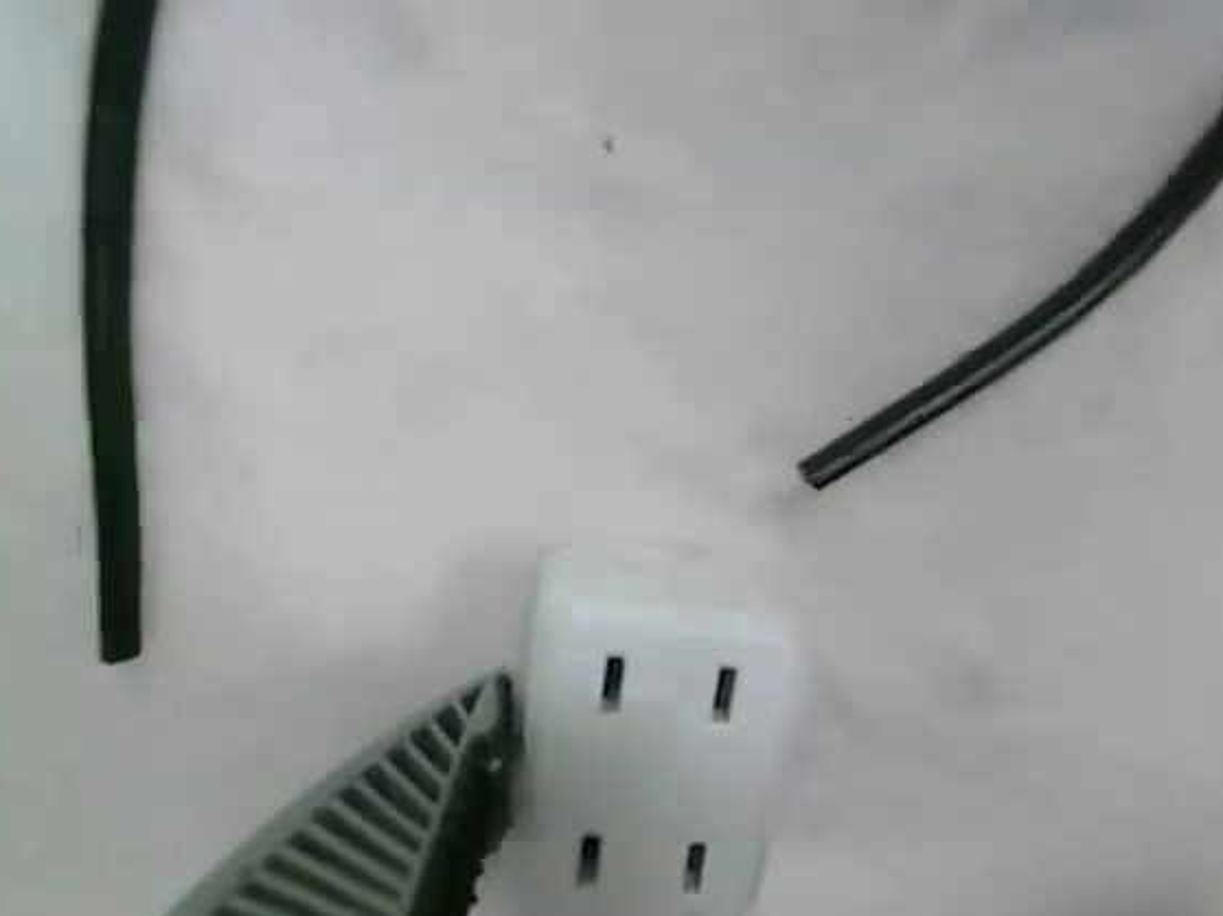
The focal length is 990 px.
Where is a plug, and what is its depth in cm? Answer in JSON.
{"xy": [667, 678], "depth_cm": 11.0}
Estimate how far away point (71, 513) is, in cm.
11.3
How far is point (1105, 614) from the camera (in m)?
0.117
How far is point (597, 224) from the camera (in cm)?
9.7
